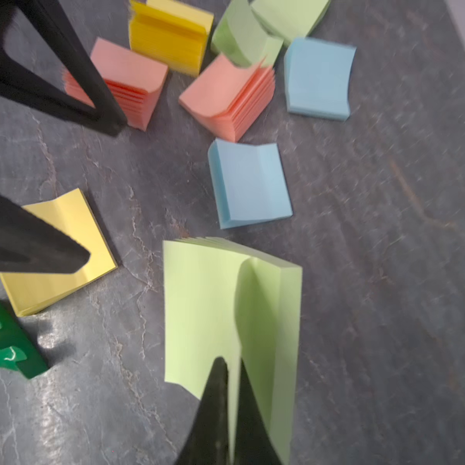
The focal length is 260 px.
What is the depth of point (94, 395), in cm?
21.6
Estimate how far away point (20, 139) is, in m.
0.25
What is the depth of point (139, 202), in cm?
25.8
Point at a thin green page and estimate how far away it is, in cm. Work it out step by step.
Position in the image: (241, 39)
Opposite edges: (220, 21), (278, 53)
Apparent span = √((278 - 220)² + (53 - 21)²) = 66 px
True span ≈ 7.7 cm
Depth = focal length × true span / apparent span = 260 × 7.7 / 66 = 30.3 cm
